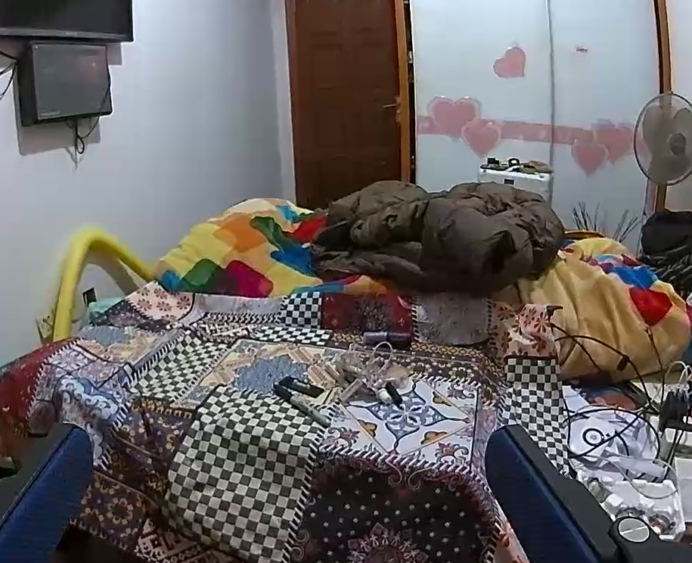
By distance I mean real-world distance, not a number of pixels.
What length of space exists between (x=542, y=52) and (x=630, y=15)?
0.645 metres

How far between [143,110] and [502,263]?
5.642 feet

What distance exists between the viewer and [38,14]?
1.106m

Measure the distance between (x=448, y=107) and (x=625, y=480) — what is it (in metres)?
2.232

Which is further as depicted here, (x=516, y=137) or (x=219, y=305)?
(x=516, y=137)

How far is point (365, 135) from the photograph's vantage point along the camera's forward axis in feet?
10.533

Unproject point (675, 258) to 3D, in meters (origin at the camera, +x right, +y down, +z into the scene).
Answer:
(1.126, -0.088, 1.290)

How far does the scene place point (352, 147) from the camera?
128.73 inches

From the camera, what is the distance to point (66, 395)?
24.24 inches

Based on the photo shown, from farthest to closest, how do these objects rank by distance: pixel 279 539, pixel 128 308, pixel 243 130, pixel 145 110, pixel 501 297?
pixel 243 130
pixel 145 110
pixel 128 308
pixel 501 297
pixel 279 539

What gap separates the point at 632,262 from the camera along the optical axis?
1.283 m

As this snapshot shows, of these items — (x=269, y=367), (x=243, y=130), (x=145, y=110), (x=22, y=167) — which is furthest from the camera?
(x=243, y=130)

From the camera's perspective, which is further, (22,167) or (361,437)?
(22,167)

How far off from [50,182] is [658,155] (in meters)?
2.517

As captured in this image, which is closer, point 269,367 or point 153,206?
point 269,367

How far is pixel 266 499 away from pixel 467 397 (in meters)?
0.337

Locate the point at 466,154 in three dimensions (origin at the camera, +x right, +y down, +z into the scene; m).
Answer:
(0.682, -0.703, 2.483)

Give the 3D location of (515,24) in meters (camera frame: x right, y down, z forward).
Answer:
(0.972, -1.401, 2.170)

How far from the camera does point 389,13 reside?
2835mm

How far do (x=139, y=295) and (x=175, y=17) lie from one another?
1.656 m

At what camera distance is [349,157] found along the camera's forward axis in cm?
330.5

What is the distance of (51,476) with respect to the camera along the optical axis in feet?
0.274

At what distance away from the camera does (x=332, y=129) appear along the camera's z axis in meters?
3.260
